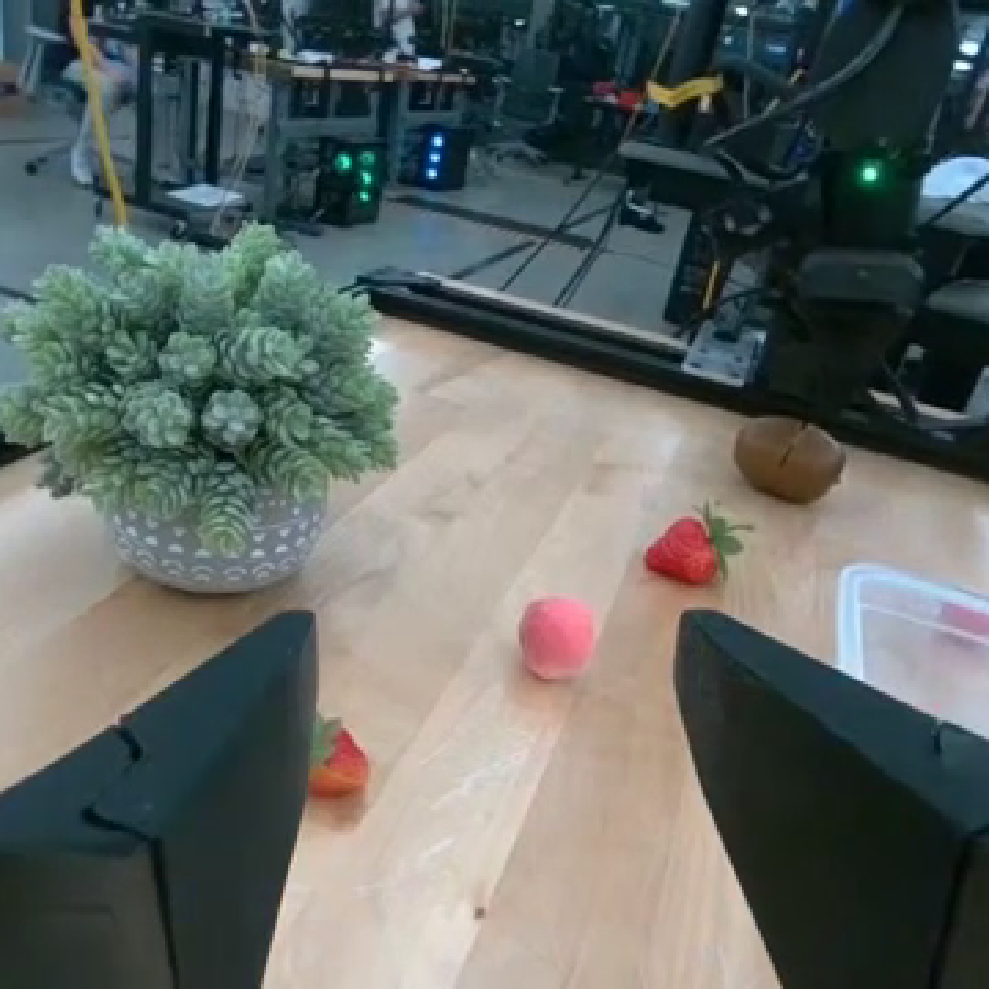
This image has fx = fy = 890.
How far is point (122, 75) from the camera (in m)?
3.61
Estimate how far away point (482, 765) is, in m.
0.31
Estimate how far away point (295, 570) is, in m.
0.39
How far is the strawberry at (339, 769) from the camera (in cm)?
27.7
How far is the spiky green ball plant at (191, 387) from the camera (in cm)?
32.2
